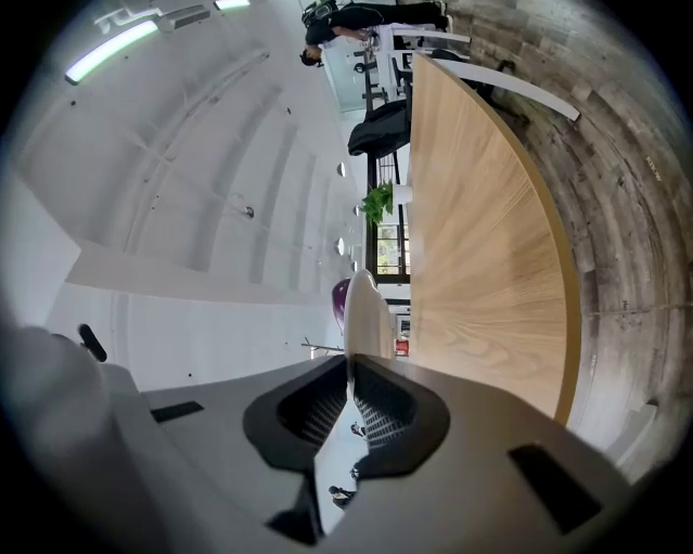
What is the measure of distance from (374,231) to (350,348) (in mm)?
1006

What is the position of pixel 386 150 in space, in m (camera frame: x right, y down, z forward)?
(0.296, -0.945, 1.019)

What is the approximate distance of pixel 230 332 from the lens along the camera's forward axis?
257.7cm

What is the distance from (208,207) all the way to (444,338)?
10.360 feet

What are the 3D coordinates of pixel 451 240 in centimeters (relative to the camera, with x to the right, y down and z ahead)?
(21.7, -7.6, 29.9)

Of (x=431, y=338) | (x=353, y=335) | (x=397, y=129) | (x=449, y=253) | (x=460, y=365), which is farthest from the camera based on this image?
(x=397, y=129)

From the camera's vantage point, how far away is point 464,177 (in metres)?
0.212

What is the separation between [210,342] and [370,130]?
346.7 centimetres

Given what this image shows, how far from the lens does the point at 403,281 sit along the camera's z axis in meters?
0.982

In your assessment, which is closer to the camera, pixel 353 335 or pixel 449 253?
pixel 353 335

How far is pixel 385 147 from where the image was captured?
1005 mm

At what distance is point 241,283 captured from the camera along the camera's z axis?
1.340 metres

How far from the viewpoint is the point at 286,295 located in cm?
209.0

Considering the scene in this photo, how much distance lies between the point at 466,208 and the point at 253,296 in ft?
5.653

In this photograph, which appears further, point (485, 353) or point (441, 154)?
point (441, 154)

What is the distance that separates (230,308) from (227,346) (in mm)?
707

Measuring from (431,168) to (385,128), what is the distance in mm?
918

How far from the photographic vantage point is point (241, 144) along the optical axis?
7.617ft

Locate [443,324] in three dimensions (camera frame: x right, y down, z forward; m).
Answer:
(0.226, 0.112, 0.344)

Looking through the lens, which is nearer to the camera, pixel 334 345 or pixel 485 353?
pixel 485 353

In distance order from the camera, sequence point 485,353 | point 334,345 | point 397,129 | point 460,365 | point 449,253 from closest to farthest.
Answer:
point 485,353, point 460,365, point 449,253, point 397,129, point 334,345

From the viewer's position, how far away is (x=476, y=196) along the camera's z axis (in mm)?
188

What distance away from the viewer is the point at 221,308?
2417mm
